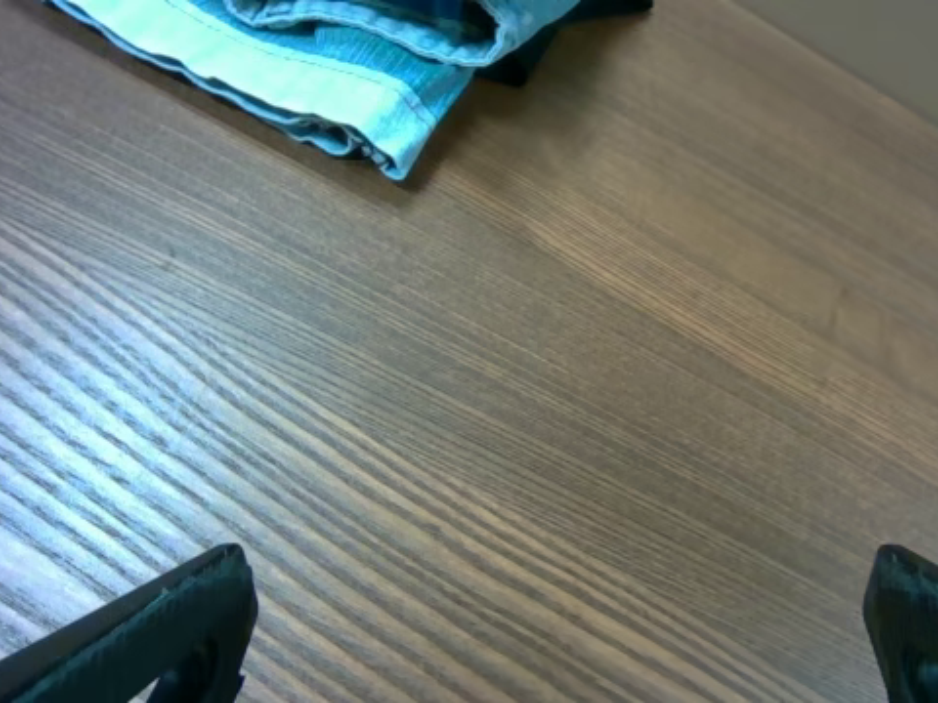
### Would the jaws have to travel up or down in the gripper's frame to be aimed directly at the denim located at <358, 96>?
up

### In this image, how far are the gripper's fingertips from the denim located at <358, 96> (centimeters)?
22.9 cm

